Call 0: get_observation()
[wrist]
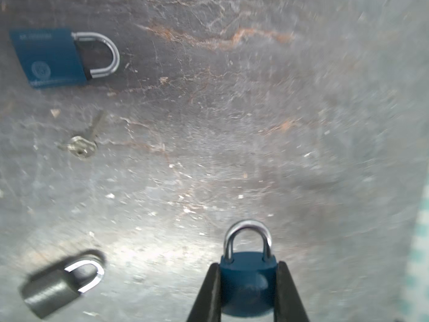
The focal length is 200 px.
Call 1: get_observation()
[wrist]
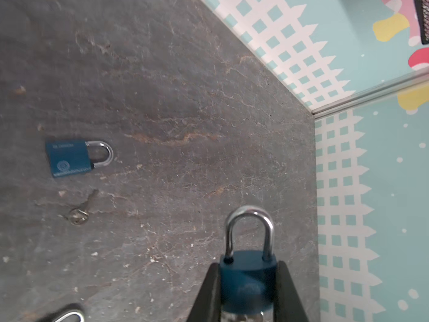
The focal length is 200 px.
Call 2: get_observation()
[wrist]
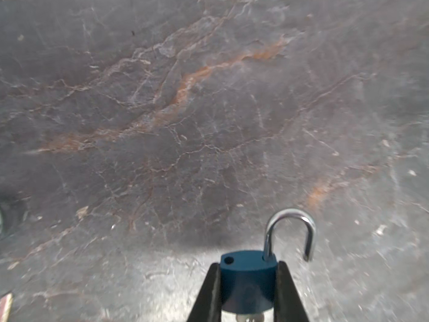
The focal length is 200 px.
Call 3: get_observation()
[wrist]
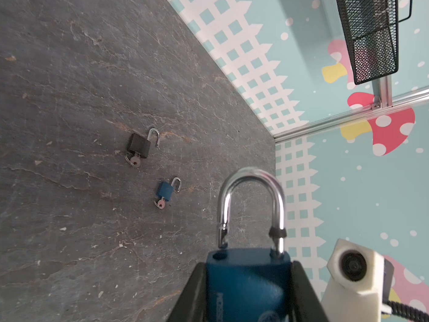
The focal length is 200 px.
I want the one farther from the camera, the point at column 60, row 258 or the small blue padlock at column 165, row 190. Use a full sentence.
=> In terms of distance to the camera, between the point at column 60, row 258 and the small blue padlock at column 165, row 190 the larger belongs to the small blue padlock at column 165, row 190.
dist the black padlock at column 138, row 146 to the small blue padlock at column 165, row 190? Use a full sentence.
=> The direct distance between the black padlock at column 138, row 146 and the small blue padlock at column 165, row 190 works out to 8.3 centimeters.
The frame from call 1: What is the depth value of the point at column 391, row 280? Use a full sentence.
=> The point at column 391, row 280 is at a depth of 47.7 centimeters.
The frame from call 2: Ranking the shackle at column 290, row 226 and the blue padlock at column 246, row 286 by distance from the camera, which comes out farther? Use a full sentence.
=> From the camera's viewpoint, the farther of the shackle at column 290, row 226 and the blue padlock at column 246, row 286 is the shackle.
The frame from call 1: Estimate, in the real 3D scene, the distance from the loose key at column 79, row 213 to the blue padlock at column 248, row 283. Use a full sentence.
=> The segment joining the loose key at column 79, row 213 and the blue padlock at column 248, row 283 has a length of 24.9 centimeters.
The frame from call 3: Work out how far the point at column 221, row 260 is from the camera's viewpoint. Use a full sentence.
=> From where the picture was taken, the point at column 221, row 260 is about 9.0 centimeters away.
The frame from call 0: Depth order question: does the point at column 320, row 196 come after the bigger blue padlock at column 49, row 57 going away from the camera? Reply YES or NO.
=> YES.
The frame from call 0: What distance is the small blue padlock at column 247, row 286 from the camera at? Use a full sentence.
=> Along the camera's viewing axis, the small blue padlock at column 247, row 286 is 8.5 centimeters out.
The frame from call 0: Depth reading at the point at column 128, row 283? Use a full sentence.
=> The point at column 128, row 283 appears at a camera distance of 21.8 centimeters.
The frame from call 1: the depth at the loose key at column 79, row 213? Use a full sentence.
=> The loose key at column 79, row 213 sits 26.7 centimeters from the camera.
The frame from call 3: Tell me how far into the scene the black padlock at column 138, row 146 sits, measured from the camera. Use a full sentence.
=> The distance from the camera to the black padlock at column 138, row 146 is 34.9 centimeters.
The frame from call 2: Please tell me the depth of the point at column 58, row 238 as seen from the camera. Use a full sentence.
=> Along the camera's viewing axis, the point at column 58, row 238 is 14.0 centimeters out.
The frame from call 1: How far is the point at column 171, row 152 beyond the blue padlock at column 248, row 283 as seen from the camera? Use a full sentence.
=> Relative to the camera, the point at column 171, row 152 is deeper than the blue padlock at column 248, row 283 by 26.8 centimeters.
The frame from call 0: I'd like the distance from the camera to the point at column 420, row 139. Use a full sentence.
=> The photo places the point at column 420, row 139 at a depth of 37.2 centimeters.
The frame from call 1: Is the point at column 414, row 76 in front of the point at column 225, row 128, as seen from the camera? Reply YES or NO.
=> NO.
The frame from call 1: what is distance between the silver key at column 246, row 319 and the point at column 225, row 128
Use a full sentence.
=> A string stretched from the silver key at column 246, row 319 to the point at column 225, row 128 would measure 37.3 centimeters.
